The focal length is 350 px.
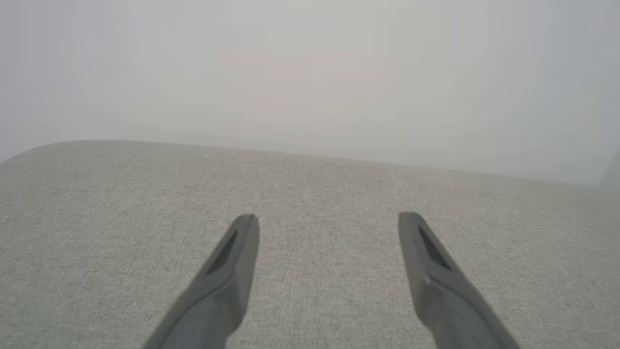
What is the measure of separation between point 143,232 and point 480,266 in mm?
285

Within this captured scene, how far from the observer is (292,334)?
9.03 inches

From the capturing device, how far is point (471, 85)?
0.612m

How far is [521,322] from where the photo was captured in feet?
0.810

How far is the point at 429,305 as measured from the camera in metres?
0.079

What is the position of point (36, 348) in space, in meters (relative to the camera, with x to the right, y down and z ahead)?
(-0.158, 0.101, 0.211)

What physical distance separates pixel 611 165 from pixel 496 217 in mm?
543

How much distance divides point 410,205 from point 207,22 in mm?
430

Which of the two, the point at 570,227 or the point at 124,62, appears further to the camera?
the point at 124,62

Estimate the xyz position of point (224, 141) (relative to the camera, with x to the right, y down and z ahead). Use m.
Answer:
(-0.155, -0.060, 0.652)

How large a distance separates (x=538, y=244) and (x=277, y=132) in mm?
449

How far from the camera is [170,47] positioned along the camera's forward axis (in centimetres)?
58.1

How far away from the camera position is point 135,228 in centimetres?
31.0

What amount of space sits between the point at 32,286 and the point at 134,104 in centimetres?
43.8

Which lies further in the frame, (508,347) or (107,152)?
(107,152)

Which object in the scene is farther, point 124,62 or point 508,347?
point 124,62

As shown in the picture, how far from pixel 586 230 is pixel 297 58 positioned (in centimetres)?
46.9

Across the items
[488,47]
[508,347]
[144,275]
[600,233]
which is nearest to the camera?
[508,347]

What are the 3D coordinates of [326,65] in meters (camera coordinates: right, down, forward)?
(0.028, -0.184, 0.595)

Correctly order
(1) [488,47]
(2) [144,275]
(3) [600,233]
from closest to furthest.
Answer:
(2) [144,275] → (3) [600,233] → (1) [488,47]

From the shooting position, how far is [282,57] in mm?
588

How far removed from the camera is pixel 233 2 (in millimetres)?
550

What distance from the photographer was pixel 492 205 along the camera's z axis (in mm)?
387
